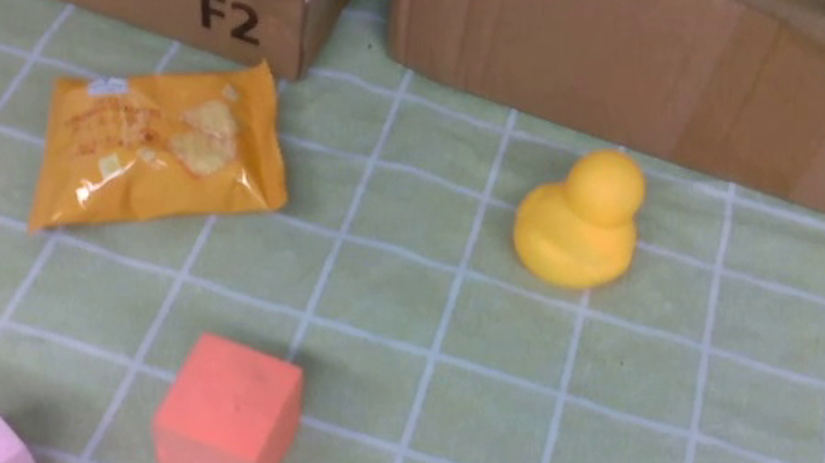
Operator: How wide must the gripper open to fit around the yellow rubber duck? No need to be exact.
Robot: Approximately 4cm.
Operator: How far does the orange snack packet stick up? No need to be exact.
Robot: Approximately 3cm.
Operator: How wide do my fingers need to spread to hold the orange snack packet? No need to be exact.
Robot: Approximately 6cm.
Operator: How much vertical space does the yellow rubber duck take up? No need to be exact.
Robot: Approximately 4cm.
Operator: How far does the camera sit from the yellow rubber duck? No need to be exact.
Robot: Approximately 41cm.
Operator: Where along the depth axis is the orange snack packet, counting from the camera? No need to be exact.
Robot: Approximately 40cm.
